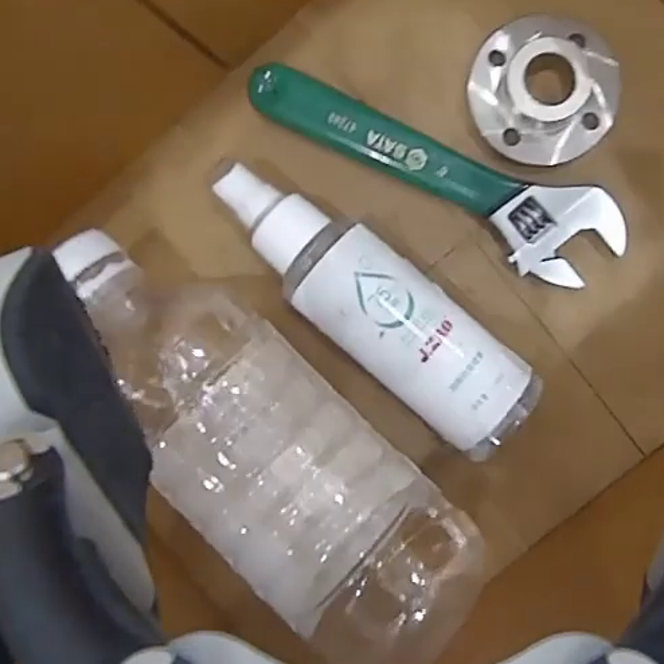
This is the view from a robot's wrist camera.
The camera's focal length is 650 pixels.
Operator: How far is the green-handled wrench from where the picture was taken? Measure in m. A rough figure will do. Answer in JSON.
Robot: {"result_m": 0.24}
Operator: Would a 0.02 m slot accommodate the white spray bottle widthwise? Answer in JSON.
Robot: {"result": false}
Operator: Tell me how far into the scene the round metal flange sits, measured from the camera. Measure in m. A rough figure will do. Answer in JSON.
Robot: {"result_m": 0.25}
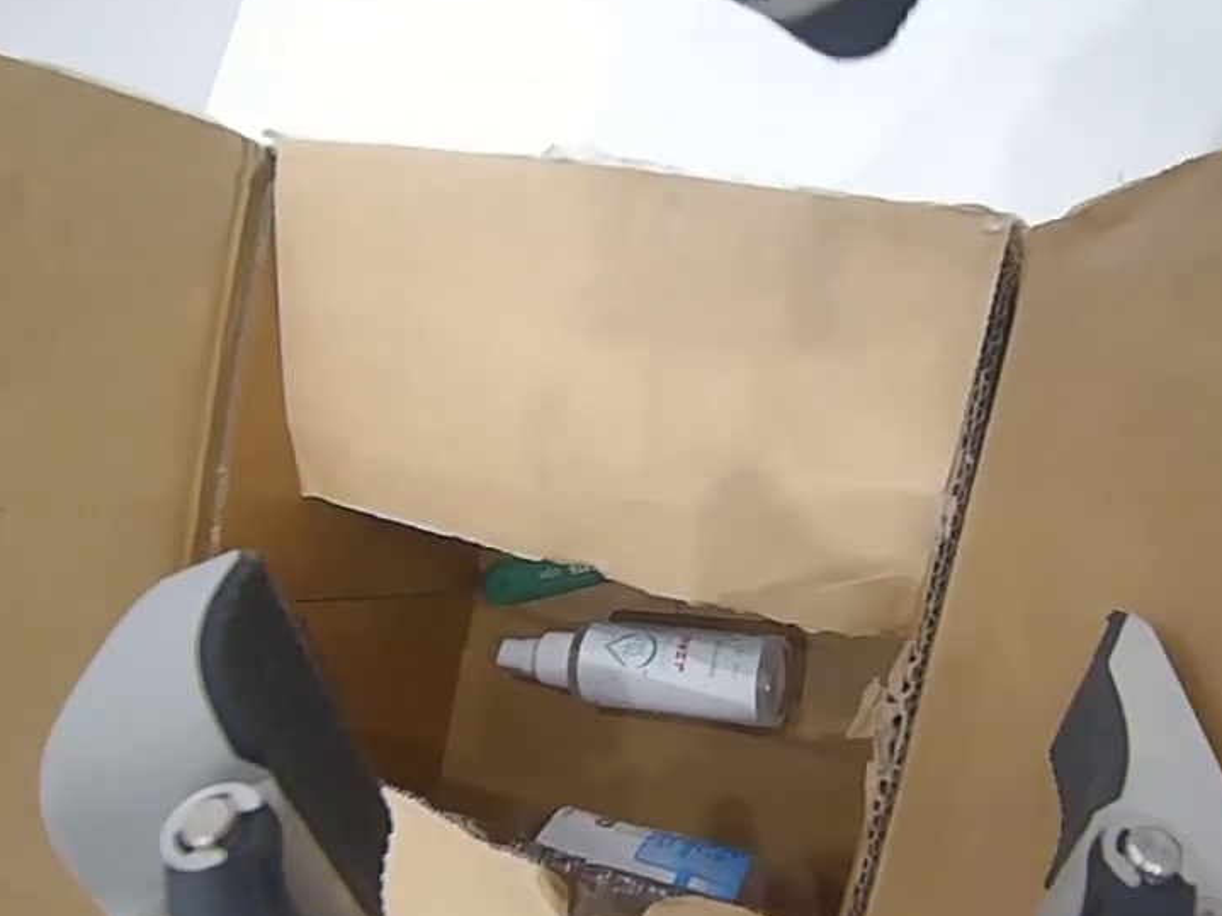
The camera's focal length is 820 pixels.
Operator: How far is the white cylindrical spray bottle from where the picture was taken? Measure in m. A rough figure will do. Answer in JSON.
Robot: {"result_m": 0.35}
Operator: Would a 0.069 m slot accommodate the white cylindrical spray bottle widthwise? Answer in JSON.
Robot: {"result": true}
